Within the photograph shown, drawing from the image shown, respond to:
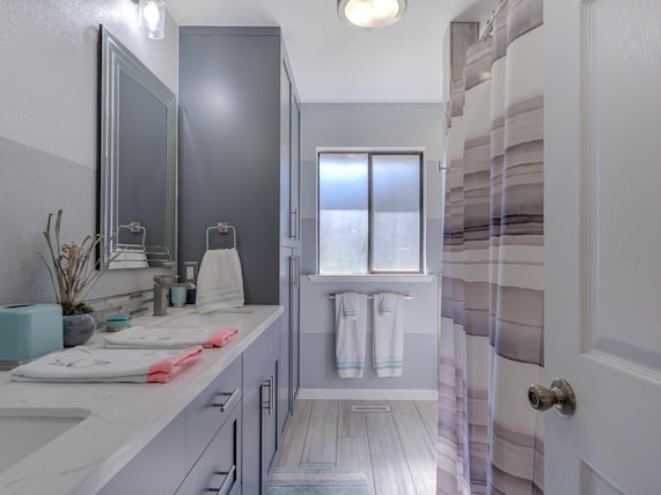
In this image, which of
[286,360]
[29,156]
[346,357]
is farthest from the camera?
[346,357]

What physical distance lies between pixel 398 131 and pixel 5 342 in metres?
2.75

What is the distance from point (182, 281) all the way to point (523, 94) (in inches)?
68.7

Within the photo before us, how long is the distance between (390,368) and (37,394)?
2.49m

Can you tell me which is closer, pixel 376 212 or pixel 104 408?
pixel 104 408

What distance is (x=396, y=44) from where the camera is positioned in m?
2.13

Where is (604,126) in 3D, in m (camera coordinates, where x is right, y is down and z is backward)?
(0.47, -0.21, -0.61)

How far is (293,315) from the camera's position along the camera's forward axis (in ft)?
8.51

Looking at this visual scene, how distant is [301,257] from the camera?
9.79 feet

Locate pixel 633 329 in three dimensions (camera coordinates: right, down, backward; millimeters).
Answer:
(473, 127, -555)

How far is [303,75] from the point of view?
8.37 ft

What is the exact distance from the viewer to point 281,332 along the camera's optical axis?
209 cm

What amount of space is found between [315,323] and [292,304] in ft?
1.65

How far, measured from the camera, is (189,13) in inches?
74.2

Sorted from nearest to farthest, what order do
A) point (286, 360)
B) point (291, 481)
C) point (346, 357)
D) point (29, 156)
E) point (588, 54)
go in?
1. point (588, 54)
2. point (29, 156)
3. point (291, 481)
4. point (286, 360)
5. point (346, 357)

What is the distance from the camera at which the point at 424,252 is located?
9.78 feet

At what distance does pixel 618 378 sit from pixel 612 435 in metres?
0.09

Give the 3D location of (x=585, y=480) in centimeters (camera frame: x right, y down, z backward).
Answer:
(46, 42, -64)

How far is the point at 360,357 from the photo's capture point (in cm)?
289

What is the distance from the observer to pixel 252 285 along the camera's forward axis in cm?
197

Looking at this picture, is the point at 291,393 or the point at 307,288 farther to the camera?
the point at 307,288

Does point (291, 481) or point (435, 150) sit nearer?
point (291, 481)

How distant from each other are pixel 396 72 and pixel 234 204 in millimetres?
1439
